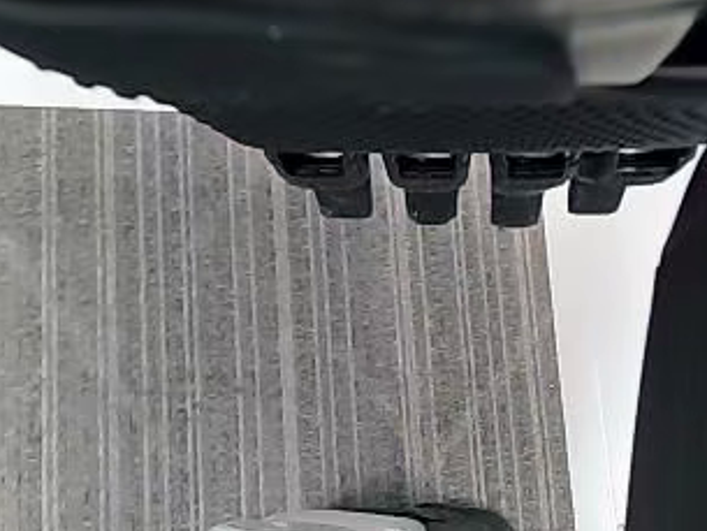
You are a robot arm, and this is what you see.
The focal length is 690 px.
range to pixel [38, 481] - 62 centimeters
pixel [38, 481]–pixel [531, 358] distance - 46 centimeters
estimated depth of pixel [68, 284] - 66 centimeters
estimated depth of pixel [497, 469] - 66 centimeters
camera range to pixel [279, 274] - 68 centimeters
